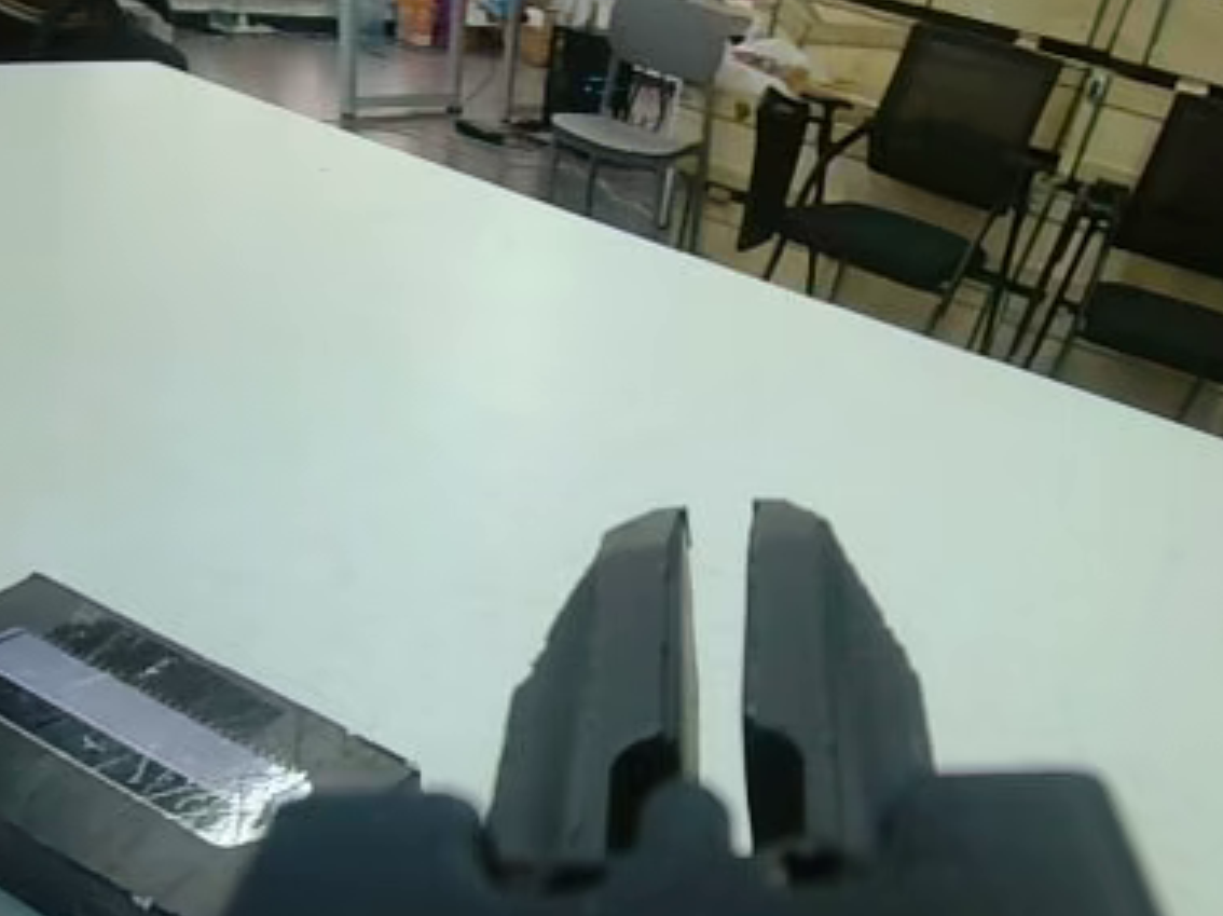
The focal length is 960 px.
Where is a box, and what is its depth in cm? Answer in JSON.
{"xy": [111, 771], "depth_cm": 19.7}
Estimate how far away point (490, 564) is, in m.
0.33
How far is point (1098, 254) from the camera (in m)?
2.38
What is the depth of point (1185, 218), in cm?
220.9
